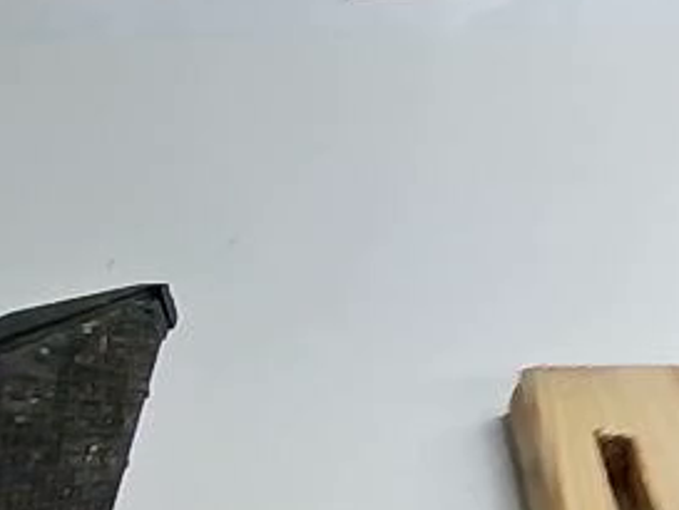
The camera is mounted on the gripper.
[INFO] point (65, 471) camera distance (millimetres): 81
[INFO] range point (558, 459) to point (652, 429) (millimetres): 38
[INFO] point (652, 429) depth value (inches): 9.7
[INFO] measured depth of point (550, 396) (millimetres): 257
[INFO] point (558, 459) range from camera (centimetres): 23.6
